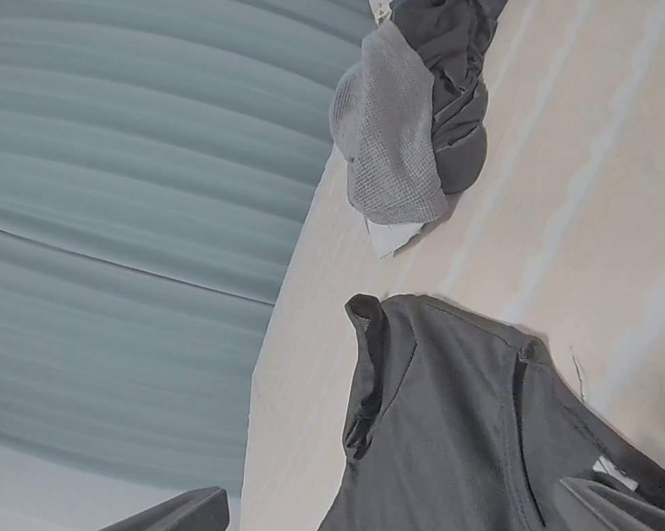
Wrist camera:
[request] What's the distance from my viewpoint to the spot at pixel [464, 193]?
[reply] 29.4 cm
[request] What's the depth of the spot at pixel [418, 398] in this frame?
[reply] 25.5 cm
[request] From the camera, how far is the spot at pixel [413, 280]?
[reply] 33.5 cm
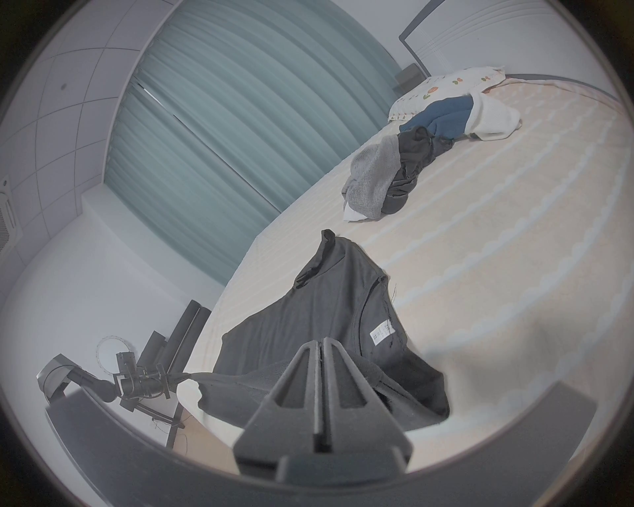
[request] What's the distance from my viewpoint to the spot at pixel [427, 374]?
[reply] 12.6 cm
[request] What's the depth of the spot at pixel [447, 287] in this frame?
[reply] 17.3 cm
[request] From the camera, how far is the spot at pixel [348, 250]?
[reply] 34.0 cm
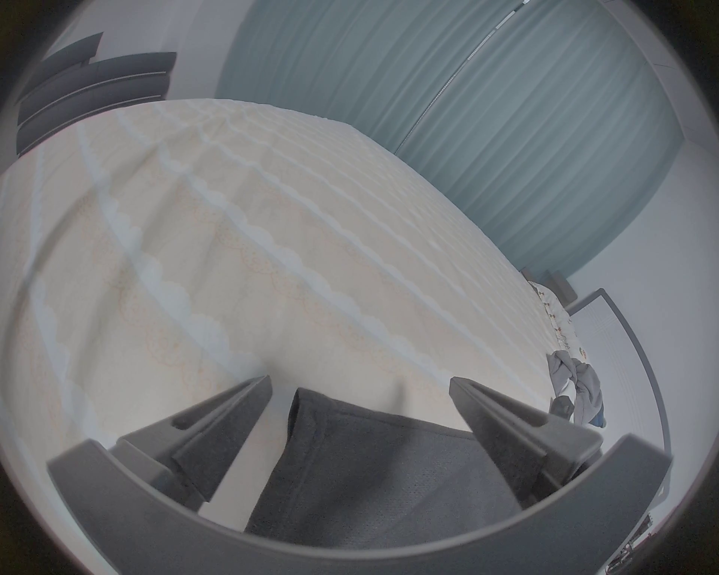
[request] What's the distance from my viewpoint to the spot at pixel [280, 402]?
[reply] 8.6 cm
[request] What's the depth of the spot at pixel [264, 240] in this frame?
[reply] 13.9 cm
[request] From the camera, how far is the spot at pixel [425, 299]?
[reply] 20.8 cm
